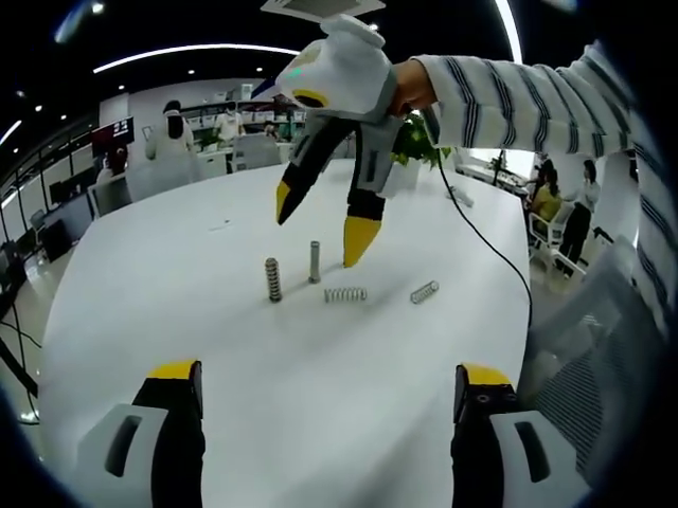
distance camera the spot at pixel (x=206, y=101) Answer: The depth is 3754 mm.
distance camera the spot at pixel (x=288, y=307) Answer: The depth is 260 mm.
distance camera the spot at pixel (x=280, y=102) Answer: The depth is 3517 mm.
